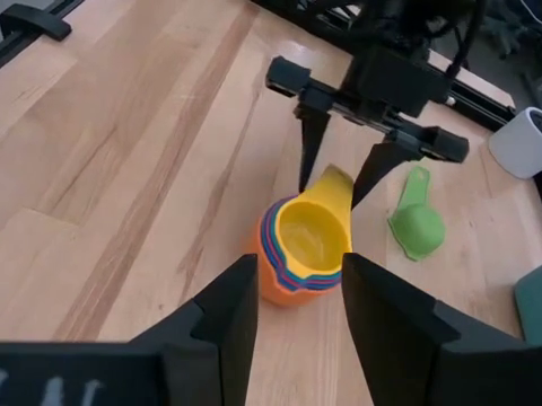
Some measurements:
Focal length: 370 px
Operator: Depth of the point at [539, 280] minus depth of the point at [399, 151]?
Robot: I'd say 3.9 inches.
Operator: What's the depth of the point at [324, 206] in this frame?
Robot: Looks like 11.5 inches.
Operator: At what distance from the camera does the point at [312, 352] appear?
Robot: Depth: 11.6 inches.
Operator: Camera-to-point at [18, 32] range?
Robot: The camera is 13.8 inches from the point at [18, 32].
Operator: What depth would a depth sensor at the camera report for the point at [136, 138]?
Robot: 13.4 inches.
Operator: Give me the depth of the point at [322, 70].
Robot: 21.0 inches or so.
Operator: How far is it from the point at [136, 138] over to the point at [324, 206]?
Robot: I'd say 7.4 inches.
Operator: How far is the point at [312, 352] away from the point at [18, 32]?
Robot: That's roughly 16.1 inches.
